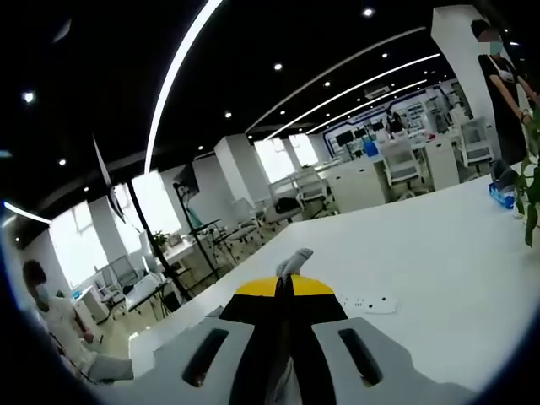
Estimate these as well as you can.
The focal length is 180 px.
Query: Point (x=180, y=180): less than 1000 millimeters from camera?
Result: No.
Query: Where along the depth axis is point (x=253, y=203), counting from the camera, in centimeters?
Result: 436.9 centimeters.
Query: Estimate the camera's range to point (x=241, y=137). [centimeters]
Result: 474.0 centimeters.
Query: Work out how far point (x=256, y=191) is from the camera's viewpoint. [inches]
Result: 180.5 inches.
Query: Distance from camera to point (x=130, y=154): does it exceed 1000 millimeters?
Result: Yes.
